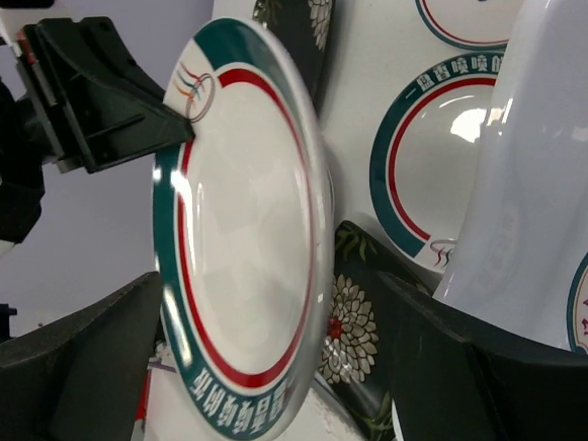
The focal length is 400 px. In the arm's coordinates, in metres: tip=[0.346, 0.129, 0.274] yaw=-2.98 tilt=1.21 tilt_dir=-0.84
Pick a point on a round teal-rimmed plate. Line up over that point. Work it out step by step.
Round teal-rimmed plate: pixel (427, 148)
Going straight down, the gripper lands at: (471, 265)
Gap right in the image ≈ -0.110 m
Gap up in the image ≈ 0.110 m
Image right, in the arm's axes = (cos(yaw), sin(yaw)) = (cos(-2.98), sin(-2.98)) = (-0.987, -0.161)
Image up, in the arm's axes = (-sin(yaw), cos(yaw)) = (0.161, -0.987)
Move = gap right × image right + gap up × image up = -0.110 × (-0.987, -0.161) + 0.110 × (0.161, -0.987) = (0.126, -0.091) m
Goal = tip + move = (0.346, 0.129) + (0.126, -0.091) = (0.472, 0.038) m
Length of the move = √(0.126² + (-0.091)²) = 0.155 m
Already lined up (within 0.02 m)? 0.155 ≥ 0.02, so no
